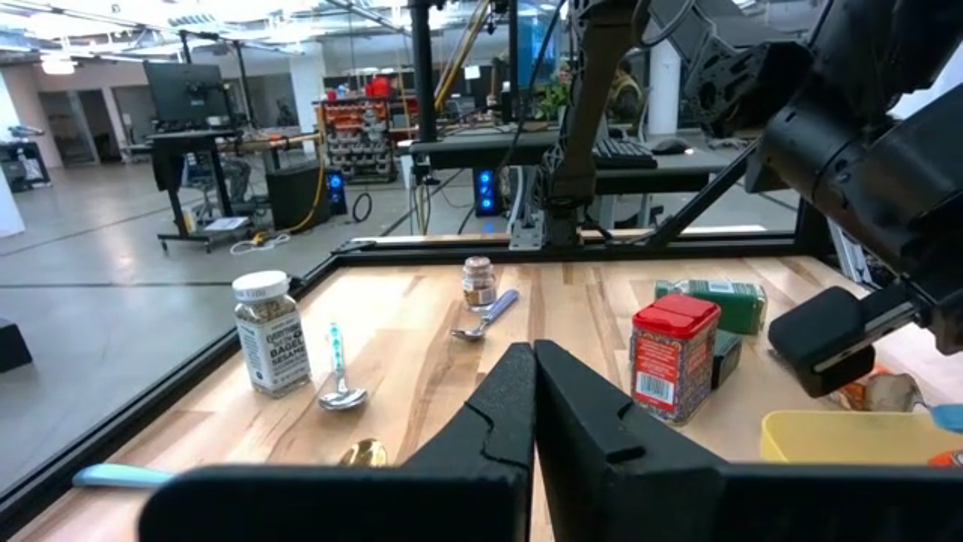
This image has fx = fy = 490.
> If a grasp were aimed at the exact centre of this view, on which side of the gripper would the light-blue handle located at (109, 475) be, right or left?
Left
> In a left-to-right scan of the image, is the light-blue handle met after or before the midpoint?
Before
